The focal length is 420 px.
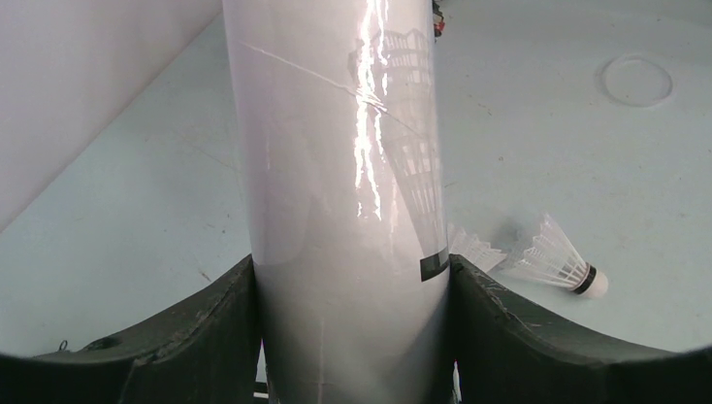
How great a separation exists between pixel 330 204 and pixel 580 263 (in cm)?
29.6

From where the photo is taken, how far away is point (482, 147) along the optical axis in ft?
1.396

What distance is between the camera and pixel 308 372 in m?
0.113

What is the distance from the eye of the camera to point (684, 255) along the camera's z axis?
1.118ft

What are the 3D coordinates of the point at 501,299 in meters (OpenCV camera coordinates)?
(0.034, 0.023, 0.097)

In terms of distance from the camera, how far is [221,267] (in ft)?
1.385

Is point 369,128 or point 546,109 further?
point 546,109

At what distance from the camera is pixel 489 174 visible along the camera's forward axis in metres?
0.410

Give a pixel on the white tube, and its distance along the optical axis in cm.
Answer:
(339,153), 10.6 cm

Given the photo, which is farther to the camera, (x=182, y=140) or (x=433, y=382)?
(x=182, y=140)

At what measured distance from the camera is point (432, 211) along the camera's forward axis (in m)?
0.119

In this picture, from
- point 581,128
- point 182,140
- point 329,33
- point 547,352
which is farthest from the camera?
point 182,140

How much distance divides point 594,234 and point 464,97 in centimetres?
19.5

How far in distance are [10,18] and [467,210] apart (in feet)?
1.609

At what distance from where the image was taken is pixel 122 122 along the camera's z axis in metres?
0.546

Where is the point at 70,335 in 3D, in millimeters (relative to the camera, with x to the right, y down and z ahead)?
(-290, 136, 420)

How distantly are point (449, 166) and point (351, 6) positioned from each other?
1.089ft

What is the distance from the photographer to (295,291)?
0.364 ft
